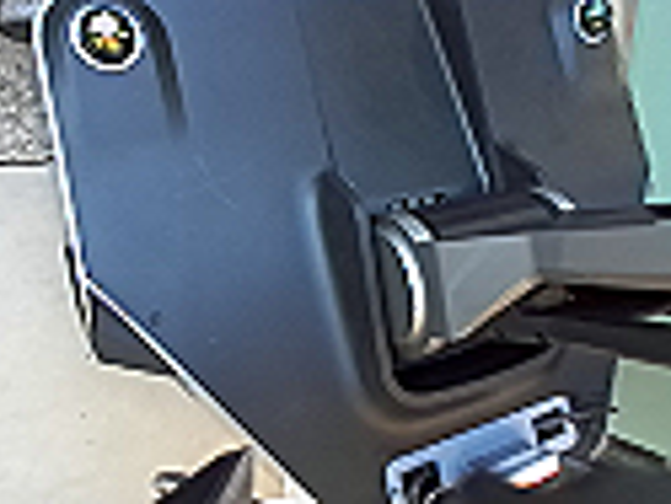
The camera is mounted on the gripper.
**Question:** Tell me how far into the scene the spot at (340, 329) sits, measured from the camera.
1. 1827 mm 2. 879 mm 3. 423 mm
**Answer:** 3.

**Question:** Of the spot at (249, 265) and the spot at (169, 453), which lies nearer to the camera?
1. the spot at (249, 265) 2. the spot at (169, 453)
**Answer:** 1.

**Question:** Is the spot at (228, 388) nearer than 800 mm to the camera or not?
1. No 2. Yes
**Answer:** 2.

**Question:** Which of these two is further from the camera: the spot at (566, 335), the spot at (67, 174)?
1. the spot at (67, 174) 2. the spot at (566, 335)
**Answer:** 1.

